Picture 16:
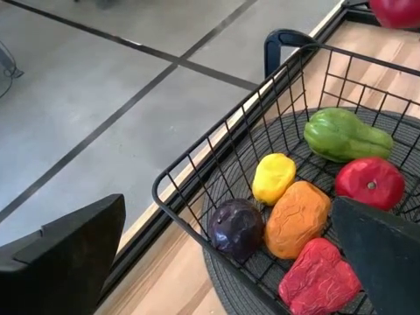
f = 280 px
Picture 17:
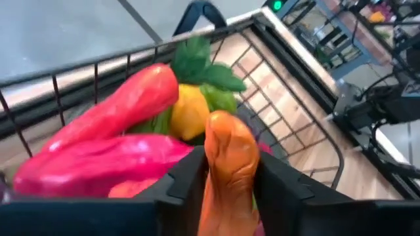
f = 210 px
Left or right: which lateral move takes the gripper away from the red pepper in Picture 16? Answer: left
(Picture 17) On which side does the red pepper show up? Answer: left
